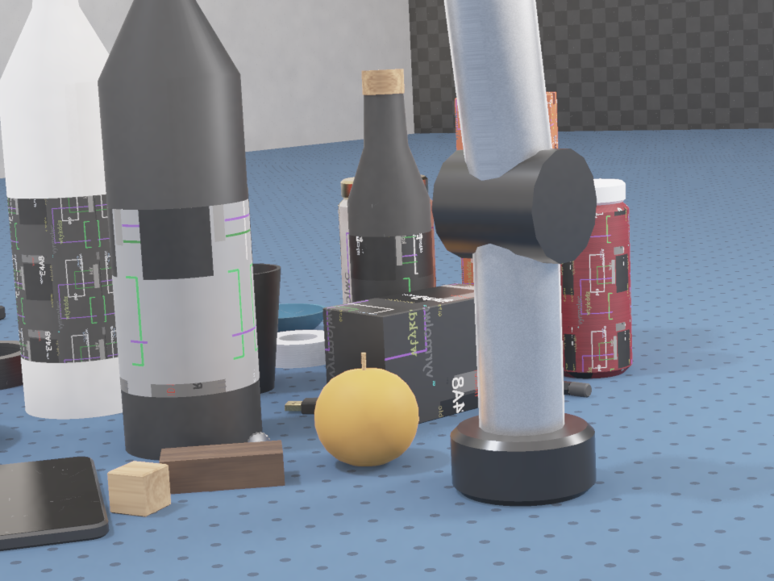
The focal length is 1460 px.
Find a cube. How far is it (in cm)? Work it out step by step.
Position in the image: (139, 488)
Endpoints: (109, 491), (169, 486)
Span in pixels = √((169 − 109)² + (491 − 486)²) = 60 px
Actual span ≈ 3.2 cm
Distance from the camera = focal length × actual span ÷ span in pixels = 1460 × 3.2 ÷ 60 = 77.9 cm
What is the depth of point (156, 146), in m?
0.866
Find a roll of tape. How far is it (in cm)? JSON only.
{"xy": [300, 349], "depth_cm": 115.8}
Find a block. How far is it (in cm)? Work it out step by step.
Position in the image: (224, 466)
Endpoints: (168, 471), (283, 462)
Span in pixels = √((283 − 168)² + (471 − 462)²) = 115 px
Actual span ≈ 6.5 cm
Distance from the camera = focal length × actual span ÷ span in pixels = 1460 × 6.5 ÷ 115 = 82.5 cm
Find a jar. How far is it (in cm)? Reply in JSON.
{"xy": [599, 293], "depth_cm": 105.5}
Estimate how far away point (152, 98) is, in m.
0.862
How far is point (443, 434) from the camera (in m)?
0.929
